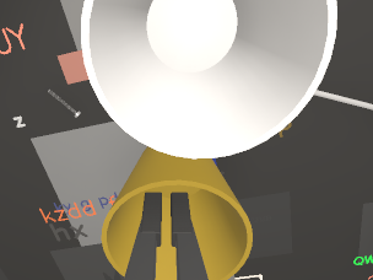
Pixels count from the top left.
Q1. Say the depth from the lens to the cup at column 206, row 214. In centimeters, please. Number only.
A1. 22.3

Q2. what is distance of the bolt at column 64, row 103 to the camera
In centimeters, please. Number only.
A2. 20.9

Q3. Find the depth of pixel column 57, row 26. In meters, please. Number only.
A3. 0.190

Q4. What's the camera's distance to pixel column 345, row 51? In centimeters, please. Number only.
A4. 20.8

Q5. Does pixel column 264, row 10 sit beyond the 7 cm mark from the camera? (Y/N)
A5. Y

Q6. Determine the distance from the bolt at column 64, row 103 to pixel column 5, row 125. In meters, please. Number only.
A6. 0.055

